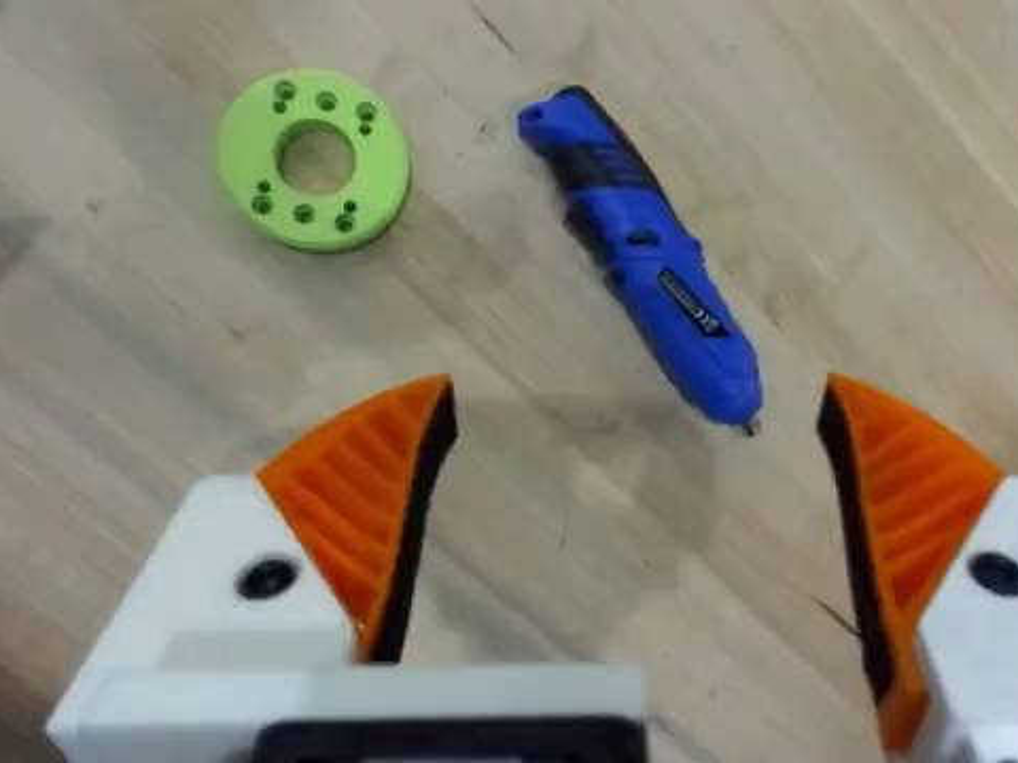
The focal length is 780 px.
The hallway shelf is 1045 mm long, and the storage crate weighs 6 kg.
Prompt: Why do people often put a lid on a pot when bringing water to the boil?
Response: A lid keeps the heat in, so the water boils faster.

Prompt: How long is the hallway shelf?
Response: The hallway shelf is 1045 mm long.

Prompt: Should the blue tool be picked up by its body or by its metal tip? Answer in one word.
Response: Body

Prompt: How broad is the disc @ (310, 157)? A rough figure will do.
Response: Looks like 90 mm.

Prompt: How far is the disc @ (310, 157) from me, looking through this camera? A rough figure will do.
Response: I'd estimate 393 mm.

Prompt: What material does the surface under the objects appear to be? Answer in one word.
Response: Wood

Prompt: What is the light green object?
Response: It is a round, flat ring with a large central hole and several smaller holes.

